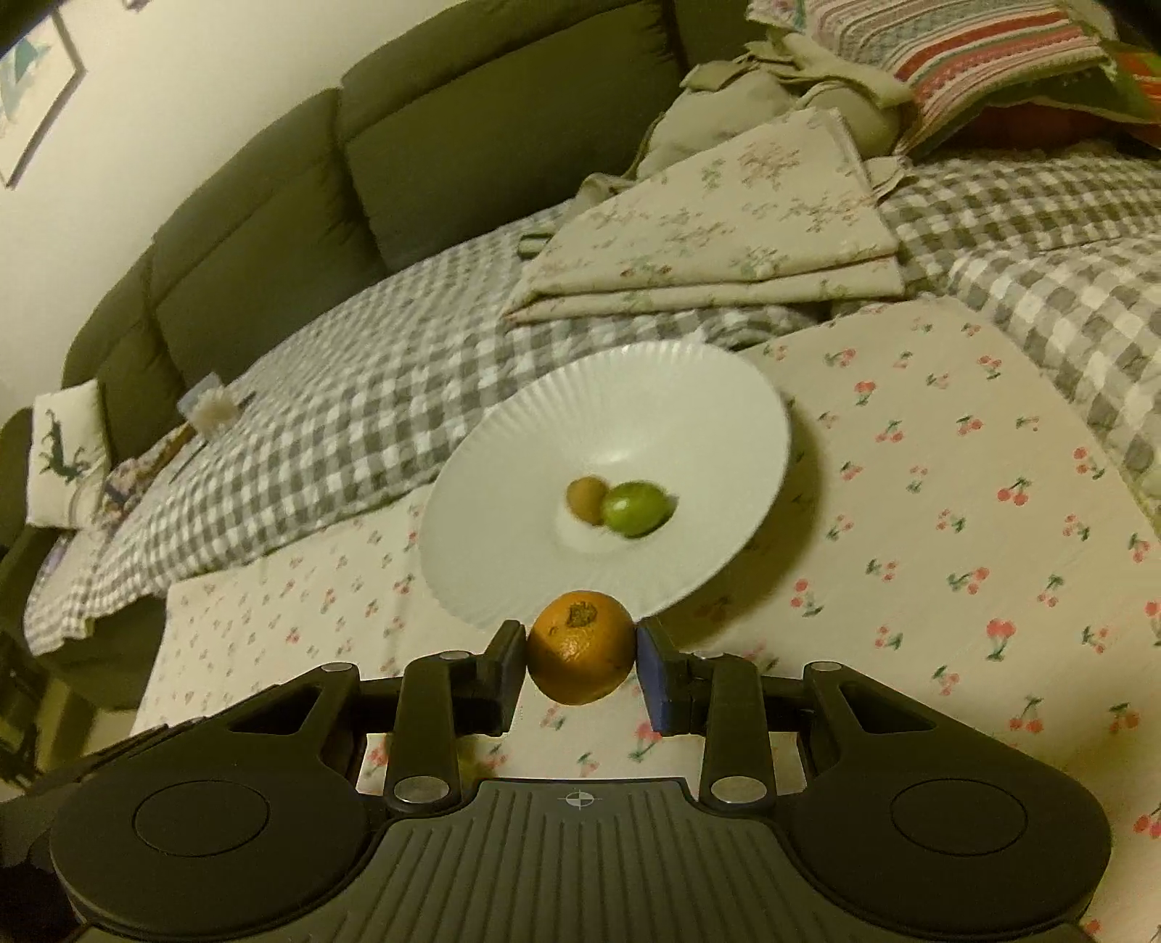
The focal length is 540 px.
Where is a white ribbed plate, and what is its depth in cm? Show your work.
Pixel: (687, 417)
Edges: (434, 594), (774, 390)
Size in pixels = √((774 − 434)² + (594 − 390)²) = 397 px
Physical size ≈ 20.4 cm
Depth = focal length × physical size ÷ size in pixels = 540 × 20.4 ÷ 397 = 27.7 cm
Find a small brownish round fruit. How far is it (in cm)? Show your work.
Pixel: (582, 643)
Edges: (581, 591), (581, 703)
Size in pixels = 703 − 591 = 112 px
Physical size ≈ 2.9 cm
Depth = focal length × physical size ÷ size in pixels = 540 × 2.9 ÷ 112 = 14.0 cm
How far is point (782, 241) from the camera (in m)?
0.343
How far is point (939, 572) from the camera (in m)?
0.194
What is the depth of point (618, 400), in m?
0.340
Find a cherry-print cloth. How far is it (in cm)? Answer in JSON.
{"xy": [953, 542], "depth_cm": 19.7}
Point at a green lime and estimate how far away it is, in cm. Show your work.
Pixel: (635, 508)
Edges: (604, 523), (665, 493)
Size in pixels = √((665 − 604)² + (523 − 493)²) = 68 px
Physical size ≈ 3.5 cm
Depth = focal length × physical size ÷ size in pixels = 540 × 3.5 ÷ 68 = 27.8 cm
